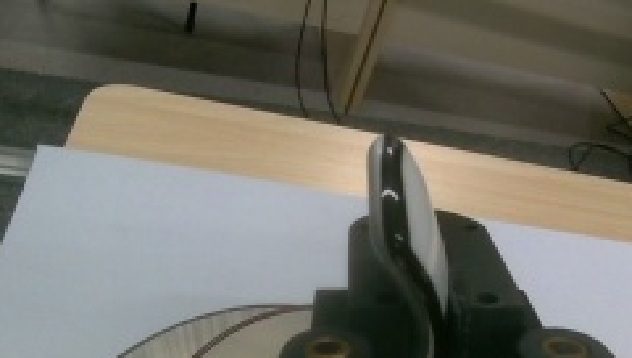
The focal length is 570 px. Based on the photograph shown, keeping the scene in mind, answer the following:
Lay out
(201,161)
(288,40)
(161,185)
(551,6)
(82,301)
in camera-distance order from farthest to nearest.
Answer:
(288,40), (551,6), (201,161), (161,185), (82,301)

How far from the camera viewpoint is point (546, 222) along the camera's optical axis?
0.409 m

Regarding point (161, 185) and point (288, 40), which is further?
point (288, 40)

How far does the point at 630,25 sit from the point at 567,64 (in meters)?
0.181

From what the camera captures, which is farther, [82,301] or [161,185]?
[161,185]

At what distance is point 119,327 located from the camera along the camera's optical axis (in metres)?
0.243

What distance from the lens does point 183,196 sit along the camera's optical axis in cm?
30.5

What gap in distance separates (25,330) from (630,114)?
227.2 cm

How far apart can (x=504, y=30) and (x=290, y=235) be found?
133.5 cm

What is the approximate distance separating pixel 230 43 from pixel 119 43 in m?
0.305

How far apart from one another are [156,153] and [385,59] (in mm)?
1633

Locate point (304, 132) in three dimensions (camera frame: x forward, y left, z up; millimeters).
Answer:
(412, 7, 32)

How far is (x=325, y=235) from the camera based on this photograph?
1.015 ft

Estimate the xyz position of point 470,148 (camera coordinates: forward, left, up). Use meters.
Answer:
(1.687, -0.461, 0.089)

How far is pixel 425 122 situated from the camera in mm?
1720

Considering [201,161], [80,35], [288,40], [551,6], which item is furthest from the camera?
[288,40]

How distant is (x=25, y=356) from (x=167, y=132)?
0.181 metres

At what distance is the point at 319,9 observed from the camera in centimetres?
139.5

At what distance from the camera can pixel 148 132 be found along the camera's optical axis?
1.226ft

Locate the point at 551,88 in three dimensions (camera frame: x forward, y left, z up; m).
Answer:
(2.098, -0.880, 0.338)

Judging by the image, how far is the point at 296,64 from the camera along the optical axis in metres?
1.703

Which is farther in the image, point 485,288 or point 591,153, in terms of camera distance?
point 591,153

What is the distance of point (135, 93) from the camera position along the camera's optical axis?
0.399 metres
